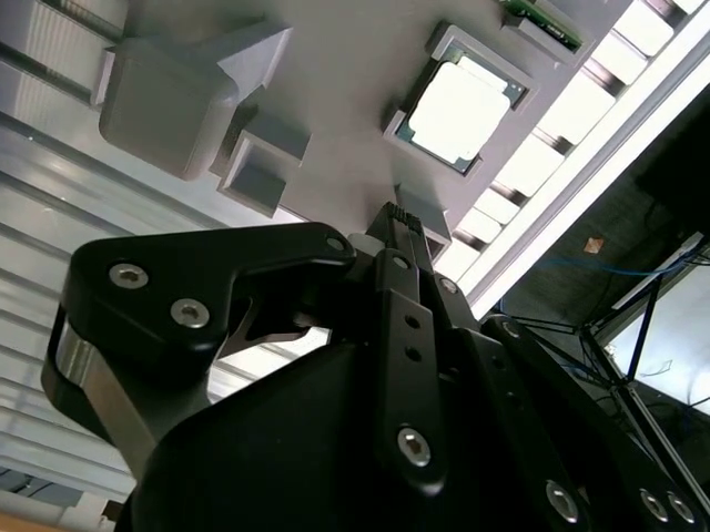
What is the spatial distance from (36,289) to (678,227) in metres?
1.394

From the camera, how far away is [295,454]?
0.063 meters

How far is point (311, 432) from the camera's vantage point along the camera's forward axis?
6.8 cm

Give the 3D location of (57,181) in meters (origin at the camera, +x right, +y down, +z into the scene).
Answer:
(-0.189, -0.053, 0.277)

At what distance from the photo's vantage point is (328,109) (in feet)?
0.804

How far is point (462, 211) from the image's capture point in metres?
0.278

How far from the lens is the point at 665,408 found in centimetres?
152.9

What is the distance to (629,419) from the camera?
40.84 inches

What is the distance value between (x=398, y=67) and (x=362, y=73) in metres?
0.020

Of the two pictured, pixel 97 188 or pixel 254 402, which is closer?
pixel 254 402

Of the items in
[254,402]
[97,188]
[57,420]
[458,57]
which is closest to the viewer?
[254,402]

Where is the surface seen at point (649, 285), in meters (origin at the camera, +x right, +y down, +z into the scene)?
(0.726, 0.053, 1.066)

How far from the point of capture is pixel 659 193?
3.604ft

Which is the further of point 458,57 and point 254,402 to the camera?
point 458,57

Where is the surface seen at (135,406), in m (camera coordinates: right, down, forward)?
(-0.034, 0.022, 0.068)

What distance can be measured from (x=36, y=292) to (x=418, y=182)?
0.291 metres

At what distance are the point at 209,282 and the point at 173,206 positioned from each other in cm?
22.3

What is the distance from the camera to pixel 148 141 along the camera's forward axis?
0.115 meters

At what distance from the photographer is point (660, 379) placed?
4.444 ft

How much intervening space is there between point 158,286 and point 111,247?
0.013 m

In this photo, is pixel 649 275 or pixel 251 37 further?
pixel 649 275

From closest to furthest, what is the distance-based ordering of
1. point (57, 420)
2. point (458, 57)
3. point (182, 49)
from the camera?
point (182, 49), point (458, 57), point (57, 420)

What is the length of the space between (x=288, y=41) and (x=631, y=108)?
0.641 ft
